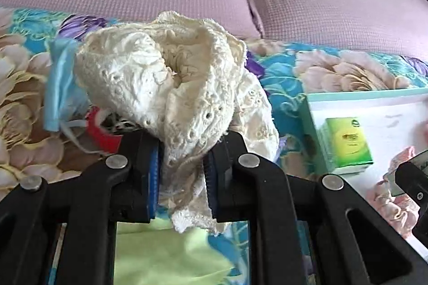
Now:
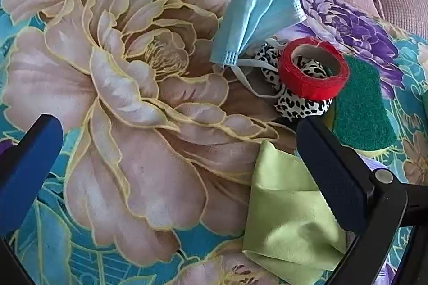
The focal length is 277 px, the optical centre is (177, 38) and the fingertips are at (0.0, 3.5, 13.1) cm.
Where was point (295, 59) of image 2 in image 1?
[104, 119]
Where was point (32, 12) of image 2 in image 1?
out of view
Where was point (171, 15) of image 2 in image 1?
[21, 88]
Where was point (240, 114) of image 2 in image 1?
[73, 170]
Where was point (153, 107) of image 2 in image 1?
[6, 172]
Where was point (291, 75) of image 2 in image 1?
[95, 136]
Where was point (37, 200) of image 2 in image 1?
out of view
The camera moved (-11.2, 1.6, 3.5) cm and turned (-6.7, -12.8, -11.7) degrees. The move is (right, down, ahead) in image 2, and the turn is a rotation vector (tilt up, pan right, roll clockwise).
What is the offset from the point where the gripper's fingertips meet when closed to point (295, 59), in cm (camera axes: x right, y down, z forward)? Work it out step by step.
Match in image 1: (104, 119)
Lens distortion: too large to triangulate
Estimated depth ~ 20.6 cm
Right of the camera ~ 9.3 cm
Down from the camera ~ 1.6 cm
From the fingertips = (right, down, depth) - fingertips = (9.3, 1.6, 20.6) - (0.0, 3.5, 13.1) = (9.3, -1.9, 7.5) cm
Between the fingers? no
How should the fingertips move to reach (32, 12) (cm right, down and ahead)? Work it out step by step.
Match in image 1: out of view, so can't triangulate
Estimated depth ~ 25.4 cm
Right of the camera ~ -14.8 cm
Down from the camera ~ -2.6 cm
From the fingertips = (right, down, depth) - fingertips = (-14.8, -2.6, 25.4) - (0.0, 3.5, 13.1) = (-14.8, -6.1, 12.3) cm
Between the fingers? no
